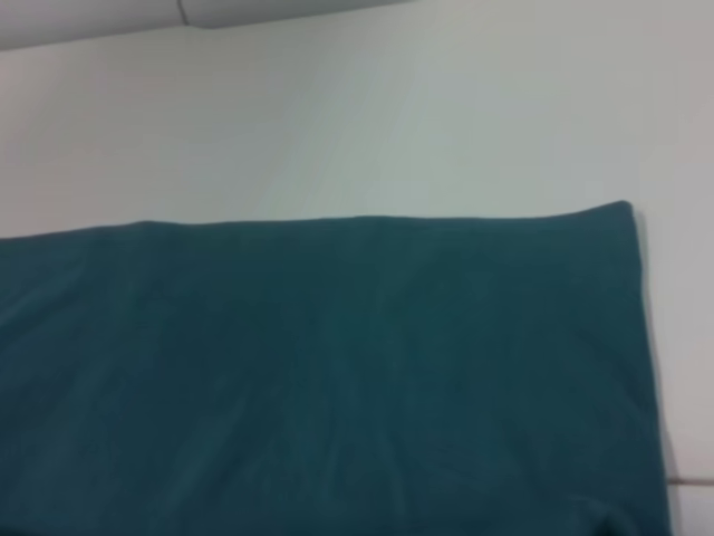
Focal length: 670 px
1. Pixel 635,255 or pixel 615,399, farther from camera?
pixel 635,255
2. If I'm looking through this camera, how far away is pixel 457,39? Roughly is fine.
26 inches
3. nearer the camera? pixel 475,281 or pixel 542,163
pixel 475,281
